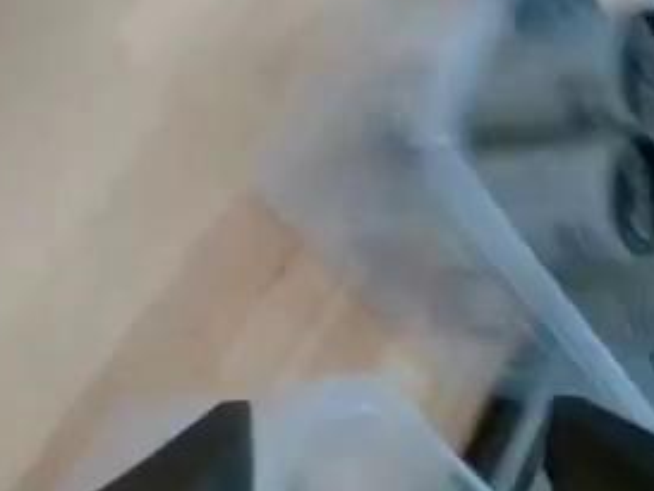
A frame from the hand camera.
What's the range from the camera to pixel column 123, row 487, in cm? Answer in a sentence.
The range from the camera to pixel column 123, row 487 is 7.7 cm.
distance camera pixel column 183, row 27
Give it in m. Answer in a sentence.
From the lens, pixel column 183, row 27 is about 0.379 m away.
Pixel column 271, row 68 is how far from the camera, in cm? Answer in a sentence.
From where the picture was taken, pixel column 271, row 68 is about 41.6 cm away.
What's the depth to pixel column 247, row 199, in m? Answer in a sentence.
Pixel column 247, row 199 appears at a camera distance of 0.402 m.
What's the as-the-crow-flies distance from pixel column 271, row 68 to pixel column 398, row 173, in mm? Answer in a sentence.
As the crow flies, pixel column 271, row 68 to pixel column 398, row 173 is 107 mm.
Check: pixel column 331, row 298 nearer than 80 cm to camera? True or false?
True.
